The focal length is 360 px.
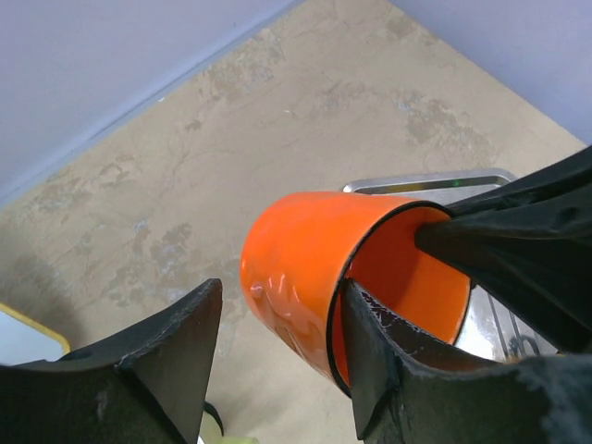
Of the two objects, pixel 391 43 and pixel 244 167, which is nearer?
pixel 244 167

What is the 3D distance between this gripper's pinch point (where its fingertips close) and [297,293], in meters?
0.008

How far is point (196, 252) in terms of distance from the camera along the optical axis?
17.72 inches

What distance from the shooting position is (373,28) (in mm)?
591

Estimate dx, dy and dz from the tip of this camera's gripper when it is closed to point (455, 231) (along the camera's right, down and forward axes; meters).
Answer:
(0.072, -0.022, 0.001)

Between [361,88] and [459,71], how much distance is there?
0.17m

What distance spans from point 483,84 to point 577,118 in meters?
0.15

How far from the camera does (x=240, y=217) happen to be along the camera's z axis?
46.8cm

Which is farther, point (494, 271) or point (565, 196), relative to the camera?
point (494, 271)

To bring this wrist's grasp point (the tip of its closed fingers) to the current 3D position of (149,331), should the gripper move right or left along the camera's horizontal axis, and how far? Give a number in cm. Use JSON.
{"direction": "left", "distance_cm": 2.9}

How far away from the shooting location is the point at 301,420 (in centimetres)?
39.1

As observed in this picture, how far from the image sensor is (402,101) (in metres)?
0.54

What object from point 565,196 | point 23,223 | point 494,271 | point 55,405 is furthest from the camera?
point 23,223

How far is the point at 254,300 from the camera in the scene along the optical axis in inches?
6.95

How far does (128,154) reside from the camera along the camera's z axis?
19.39 inches

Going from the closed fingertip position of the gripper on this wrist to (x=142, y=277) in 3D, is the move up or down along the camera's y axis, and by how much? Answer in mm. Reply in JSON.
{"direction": "down", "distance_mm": 38}

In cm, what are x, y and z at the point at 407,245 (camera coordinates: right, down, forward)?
(5.5, 1.1, 18.6)

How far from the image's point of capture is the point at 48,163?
0.48m

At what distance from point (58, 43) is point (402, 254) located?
17.35 inches

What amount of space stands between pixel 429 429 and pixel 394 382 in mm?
10

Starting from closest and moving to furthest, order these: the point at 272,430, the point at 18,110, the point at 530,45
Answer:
1. the point at 272,430
2. the point at 18,110
3. the point at 530,45

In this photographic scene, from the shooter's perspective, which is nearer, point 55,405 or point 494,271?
point 55,405

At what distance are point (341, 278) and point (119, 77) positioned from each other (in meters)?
0.49

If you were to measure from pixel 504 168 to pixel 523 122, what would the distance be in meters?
0.09

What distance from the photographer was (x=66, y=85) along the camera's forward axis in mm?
435

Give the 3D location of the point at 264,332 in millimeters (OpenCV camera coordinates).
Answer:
(-43, 126, 422)

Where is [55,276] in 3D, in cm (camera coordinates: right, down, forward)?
(-29.7, 6.2, 43.2)
